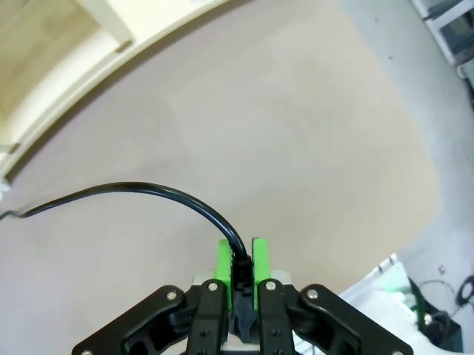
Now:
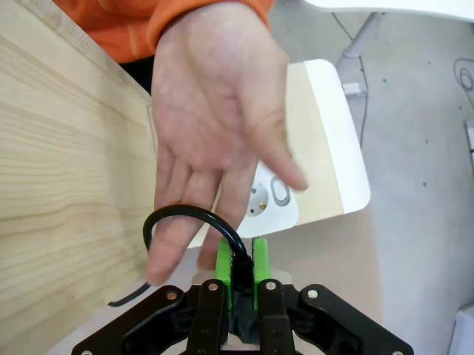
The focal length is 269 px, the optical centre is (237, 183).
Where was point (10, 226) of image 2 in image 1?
out of view
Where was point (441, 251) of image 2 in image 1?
[432, 118]
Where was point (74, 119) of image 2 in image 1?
out of view
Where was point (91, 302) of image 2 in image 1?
out of view
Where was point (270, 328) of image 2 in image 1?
on the gripper
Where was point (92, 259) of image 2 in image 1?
out of view
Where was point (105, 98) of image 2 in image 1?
out of view
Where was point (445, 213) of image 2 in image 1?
[421, 80]
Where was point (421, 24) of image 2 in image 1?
out of view
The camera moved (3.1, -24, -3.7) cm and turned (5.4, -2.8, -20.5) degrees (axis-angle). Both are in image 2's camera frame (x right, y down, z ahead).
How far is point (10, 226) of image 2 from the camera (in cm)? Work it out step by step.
In image 1: out of view, so can't triangulate
Depth by eye ≈ 8.4 cm
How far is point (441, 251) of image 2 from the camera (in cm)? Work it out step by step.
In image 1: (432, 118)
Lens distortion: too large to triangulate
Depth by eye ≈ 122.8 cm
